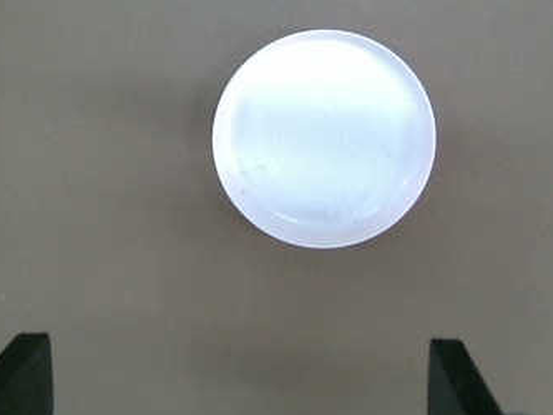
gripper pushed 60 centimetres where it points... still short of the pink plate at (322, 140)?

No

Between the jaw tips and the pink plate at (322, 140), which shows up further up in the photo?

In the photo, the pink plate at (322, 140) appears further up.

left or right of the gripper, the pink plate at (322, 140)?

Right for the pink plate at (322, 140).

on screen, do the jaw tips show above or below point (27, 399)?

The jaw tips appear above point (27, 399) in the picture.

